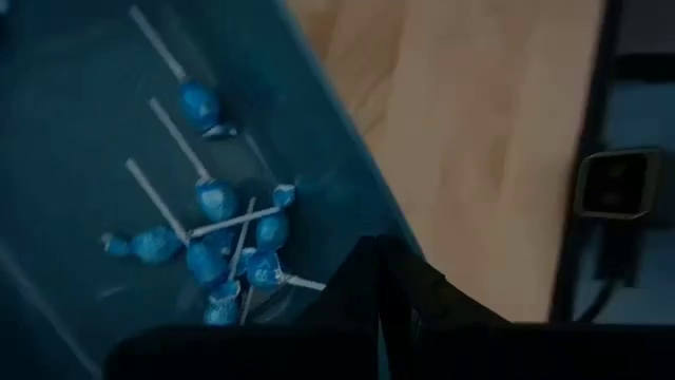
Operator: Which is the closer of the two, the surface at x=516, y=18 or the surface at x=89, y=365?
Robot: The surface at x=89, y=365 is closest.
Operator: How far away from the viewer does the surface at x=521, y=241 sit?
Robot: Looks like 242 mm.
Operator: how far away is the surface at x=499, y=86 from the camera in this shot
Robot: About 241 mm.
